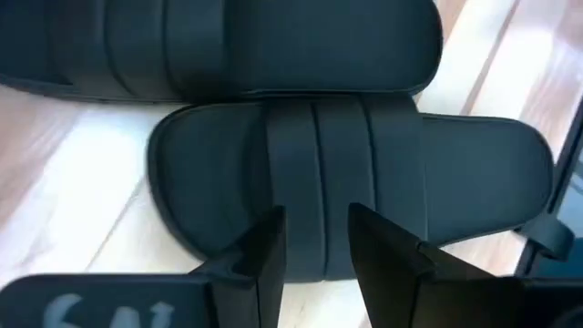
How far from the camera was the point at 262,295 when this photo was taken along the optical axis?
0.061 m

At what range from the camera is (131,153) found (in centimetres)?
16.4

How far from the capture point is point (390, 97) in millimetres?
151

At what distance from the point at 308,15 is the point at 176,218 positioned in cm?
12.8

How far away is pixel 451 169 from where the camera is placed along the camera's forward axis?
0.597 ft

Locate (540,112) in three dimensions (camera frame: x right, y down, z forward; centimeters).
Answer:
(20.6, -4.5, 24.3)

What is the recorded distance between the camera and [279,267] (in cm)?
8.2

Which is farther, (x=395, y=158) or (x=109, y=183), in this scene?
(x=109, y=183)

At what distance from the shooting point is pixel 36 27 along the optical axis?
0.417ft

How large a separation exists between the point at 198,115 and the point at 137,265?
92mm

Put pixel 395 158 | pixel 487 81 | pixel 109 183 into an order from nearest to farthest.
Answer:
pixel 395 158 < pixel 109 183 < pixel 487 81

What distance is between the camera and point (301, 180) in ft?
0.456

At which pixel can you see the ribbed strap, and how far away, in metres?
(319,182), 0.139 metres

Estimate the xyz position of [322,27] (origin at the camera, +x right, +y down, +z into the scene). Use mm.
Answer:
(16, -77, 163)

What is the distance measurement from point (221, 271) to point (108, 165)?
5.32 inches

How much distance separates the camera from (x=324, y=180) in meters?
0.138

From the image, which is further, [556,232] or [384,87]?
[556,232]

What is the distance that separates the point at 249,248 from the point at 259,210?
0.083 meters
